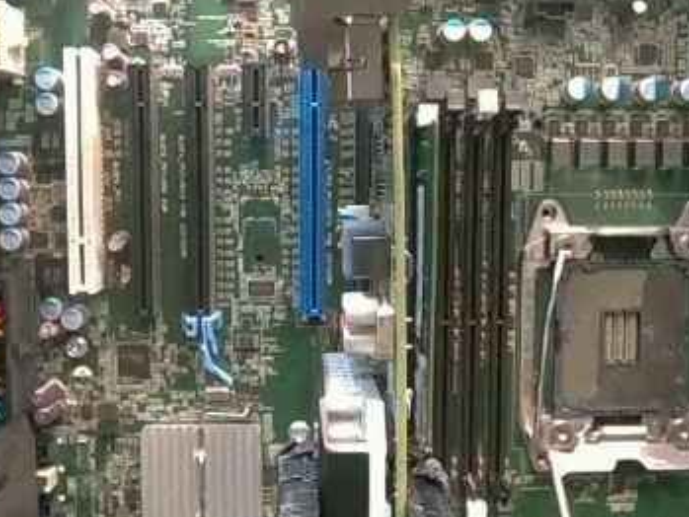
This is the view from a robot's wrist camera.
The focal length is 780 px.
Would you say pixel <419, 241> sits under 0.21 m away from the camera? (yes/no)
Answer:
no
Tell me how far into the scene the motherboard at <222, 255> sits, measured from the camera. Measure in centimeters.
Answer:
Somewhere near 28.6 cm.
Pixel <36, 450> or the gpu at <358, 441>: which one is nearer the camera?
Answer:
Going with the gpu at <358, 441>.
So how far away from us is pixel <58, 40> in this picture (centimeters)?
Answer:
27.5 cm.
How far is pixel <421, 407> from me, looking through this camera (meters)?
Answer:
It's about 0.290 m away.
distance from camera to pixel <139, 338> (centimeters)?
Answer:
Somewhere near 28.7 cm.
